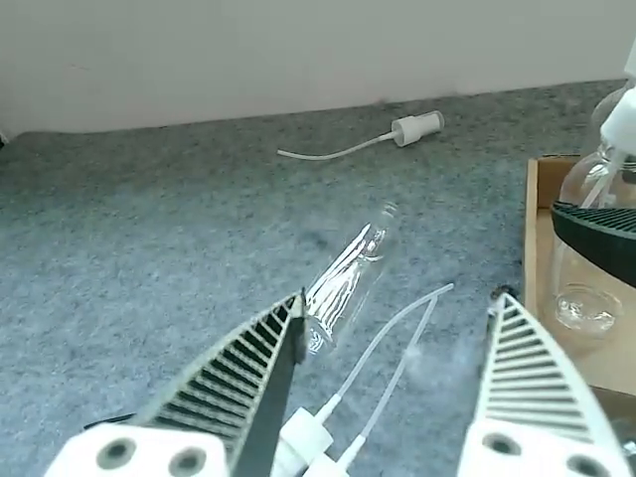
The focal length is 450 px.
Estimate the distance from the camera to the thin white tube near (x=303, y=437). I need it in cm. Roughly is fine.
Answer: 21 centimeters
Determine whether the spot at pixel (x=148, y=397) is located at a distance greater than 50 centimeters from the camera. Write 1 for yes and 0 for no.
Answer: 0
Need depth of the spot at pixel (x=630, y=139) from the camera. I need it in cm. Roughly is fine.
Answer: 17 centimeters
